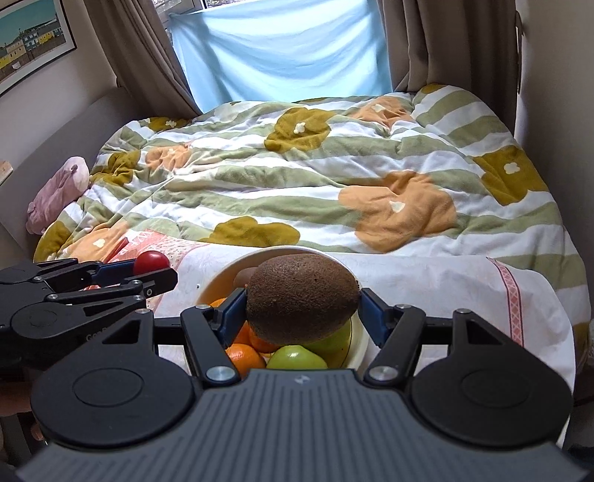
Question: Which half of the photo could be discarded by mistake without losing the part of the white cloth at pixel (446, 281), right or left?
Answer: left

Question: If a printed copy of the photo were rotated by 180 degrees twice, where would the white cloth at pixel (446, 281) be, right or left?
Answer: right

